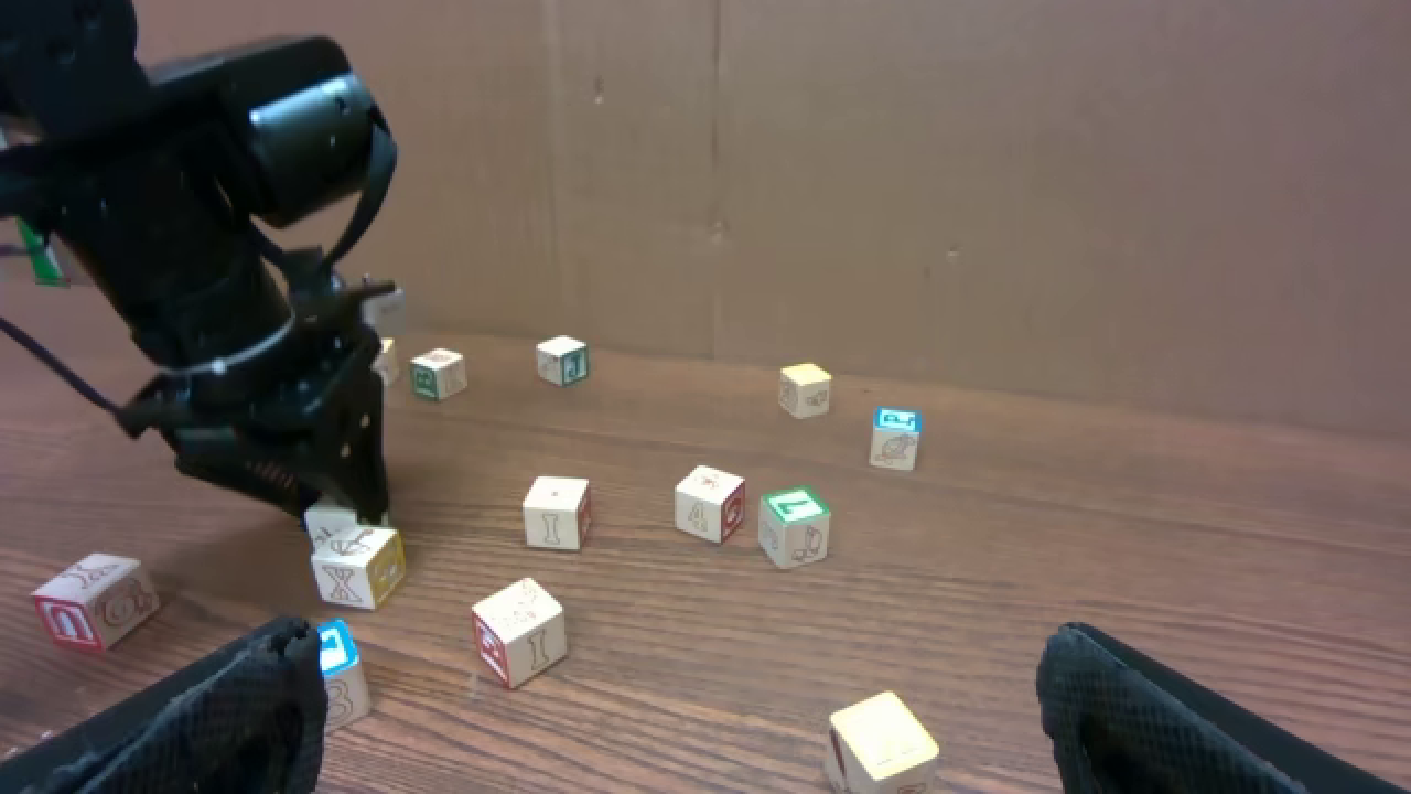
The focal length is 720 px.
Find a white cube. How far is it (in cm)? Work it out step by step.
Pixel: (521, 631)
Edges: (481, 655), (559, 605)
Span in pixels = √((559 − 481)² + (655 − 605)²) = 93 px
True span ≈ 4.1 cm
Depth = focal length × true span ÷ span in pixels = 720 × 4.1 ÷ 93 = 31.7 cm
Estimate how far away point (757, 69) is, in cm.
53.6
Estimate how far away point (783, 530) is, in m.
0.379
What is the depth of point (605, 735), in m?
0.294
